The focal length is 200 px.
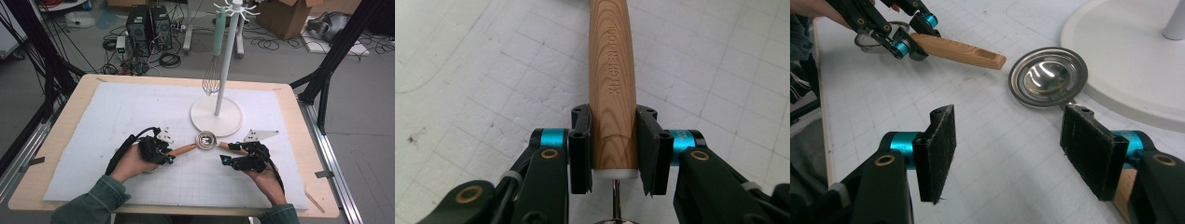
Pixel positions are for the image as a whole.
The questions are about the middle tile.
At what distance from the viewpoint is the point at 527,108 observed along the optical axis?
135 millimetres

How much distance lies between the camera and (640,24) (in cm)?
14.9

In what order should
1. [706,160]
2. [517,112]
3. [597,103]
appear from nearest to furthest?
[706,160], [597,103], [517,112]

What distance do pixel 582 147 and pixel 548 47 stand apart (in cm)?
10.2

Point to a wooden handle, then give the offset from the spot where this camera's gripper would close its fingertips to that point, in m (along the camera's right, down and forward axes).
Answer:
[613,88], offset (-0.001, -0.017, -0.030)

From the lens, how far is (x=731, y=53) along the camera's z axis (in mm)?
143

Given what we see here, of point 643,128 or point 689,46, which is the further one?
point 689,46

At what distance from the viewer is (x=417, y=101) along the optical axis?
137 millimetres

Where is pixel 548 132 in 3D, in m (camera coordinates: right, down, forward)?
(-0.016, 0.008, 0.076)

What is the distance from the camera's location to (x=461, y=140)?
13.0 cm

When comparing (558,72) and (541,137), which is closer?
(541,137)

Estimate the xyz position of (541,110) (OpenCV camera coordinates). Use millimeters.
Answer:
(-34, -1, 134)

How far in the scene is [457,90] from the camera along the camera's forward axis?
0.456 feet

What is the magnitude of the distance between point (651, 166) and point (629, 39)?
60mm

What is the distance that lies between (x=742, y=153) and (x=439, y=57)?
0.216m

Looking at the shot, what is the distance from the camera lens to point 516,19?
5.98 inches

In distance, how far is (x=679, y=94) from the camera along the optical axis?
0.446ft

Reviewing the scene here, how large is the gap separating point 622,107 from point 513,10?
12.8 cm
